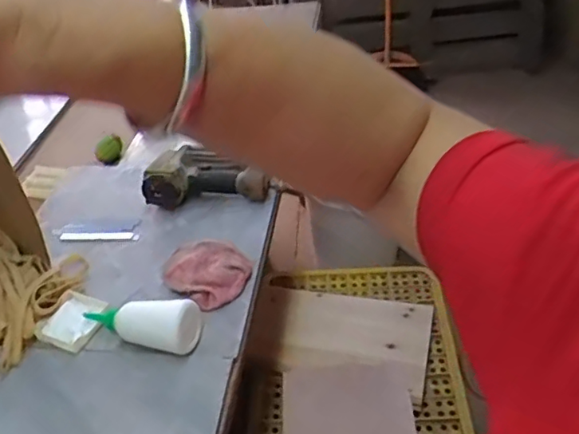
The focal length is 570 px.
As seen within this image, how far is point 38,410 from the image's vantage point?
2.187 ft

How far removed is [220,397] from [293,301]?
55.1 cm

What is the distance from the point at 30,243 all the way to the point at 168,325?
261 mm

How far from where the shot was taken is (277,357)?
3.614ft

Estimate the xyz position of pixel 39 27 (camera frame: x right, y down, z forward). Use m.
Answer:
(-0.083, -0.063, 0.187)

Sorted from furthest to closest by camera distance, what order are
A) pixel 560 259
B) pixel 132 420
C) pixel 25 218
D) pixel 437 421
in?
pixel 437 421, pixel 25 218, pixel 132 420, pixel 560 259

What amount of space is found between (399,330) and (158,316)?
58.3cm

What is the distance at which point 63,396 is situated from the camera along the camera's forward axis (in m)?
0.678

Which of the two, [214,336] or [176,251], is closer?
[214,336]

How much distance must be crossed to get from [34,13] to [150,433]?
0.544 metres

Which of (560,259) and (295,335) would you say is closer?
(560,259)

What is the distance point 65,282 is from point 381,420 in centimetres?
49.3

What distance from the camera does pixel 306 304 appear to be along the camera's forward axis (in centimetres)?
120.5

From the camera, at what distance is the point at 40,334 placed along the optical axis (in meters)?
0.722

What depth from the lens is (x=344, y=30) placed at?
2210 millimetres

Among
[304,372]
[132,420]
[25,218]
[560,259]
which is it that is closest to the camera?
[560,259]

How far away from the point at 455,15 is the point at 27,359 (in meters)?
2.442

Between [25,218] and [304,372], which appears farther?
[304,372]

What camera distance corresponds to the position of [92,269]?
0.824m

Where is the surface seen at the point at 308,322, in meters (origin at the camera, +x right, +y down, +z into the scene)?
(0.038, 0.215, 1.153)

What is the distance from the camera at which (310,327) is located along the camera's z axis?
114.1 centimetres

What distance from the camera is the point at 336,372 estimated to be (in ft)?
2.867

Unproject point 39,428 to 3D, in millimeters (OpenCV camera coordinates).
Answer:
(-287, 243, 650)
